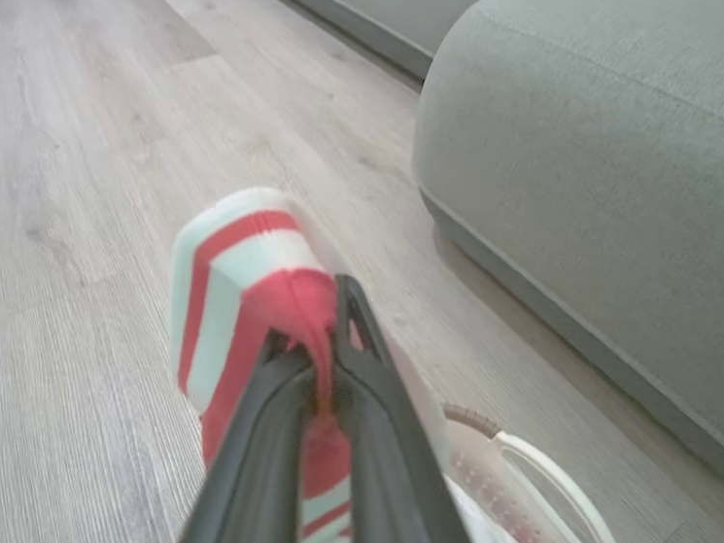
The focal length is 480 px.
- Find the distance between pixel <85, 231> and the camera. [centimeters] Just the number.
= 73.6
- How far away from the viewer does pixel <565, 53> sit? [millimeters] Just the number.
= 414
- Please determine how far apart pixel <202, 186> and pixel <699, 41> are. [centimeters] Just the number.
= 70.4
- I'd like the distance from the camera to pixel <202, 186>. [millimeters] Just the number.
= 808
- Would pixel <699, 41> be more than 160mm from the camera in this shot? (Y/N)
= Y
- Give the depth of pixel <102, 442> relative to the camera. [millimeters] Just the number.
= 527
